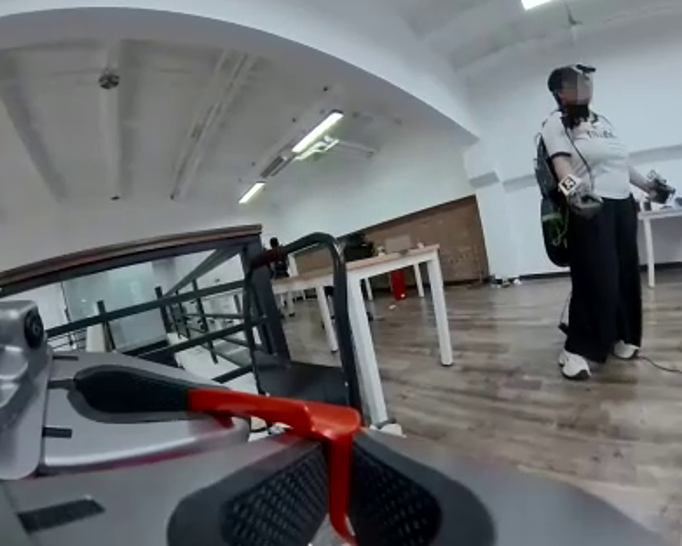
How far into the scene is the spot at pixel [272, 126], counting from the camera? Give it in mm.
4324 millimetres.

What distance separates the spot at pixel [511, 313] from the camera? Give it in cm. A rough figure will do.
222 centimetres.

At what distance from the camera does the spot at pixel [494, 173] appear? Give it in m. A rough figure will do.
3.34 metres.

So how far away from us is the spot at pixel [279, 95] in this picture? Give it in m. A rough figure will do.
3.55 metres.

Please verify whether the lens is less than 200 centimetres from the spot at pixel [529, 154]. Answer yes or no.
No.

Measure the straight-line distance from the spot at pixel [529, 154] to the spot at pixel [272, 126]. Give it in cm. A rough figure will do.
405 centimetres.

